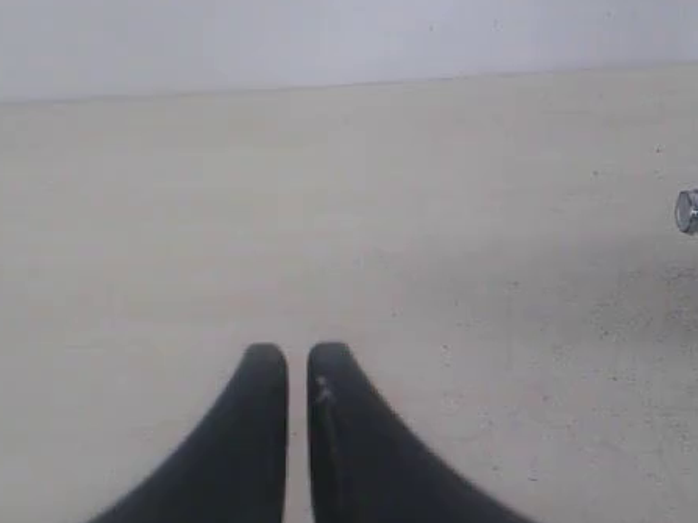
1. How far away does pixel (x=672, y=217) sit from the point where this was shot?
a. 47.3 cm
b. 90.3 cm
a
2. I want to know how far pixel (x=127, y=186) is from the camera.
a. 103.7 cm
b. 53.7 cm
b
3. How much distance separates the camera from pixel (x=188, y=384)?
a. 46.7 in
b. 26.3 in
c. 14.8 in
c
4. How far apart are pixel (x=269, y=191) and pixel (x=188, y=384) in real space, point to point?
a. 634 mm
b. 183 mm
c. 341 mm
b
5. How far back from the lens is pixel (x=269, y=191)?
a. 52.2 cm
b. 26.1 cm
a
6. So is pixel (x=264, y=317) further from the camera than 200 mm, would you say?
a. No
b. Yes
b
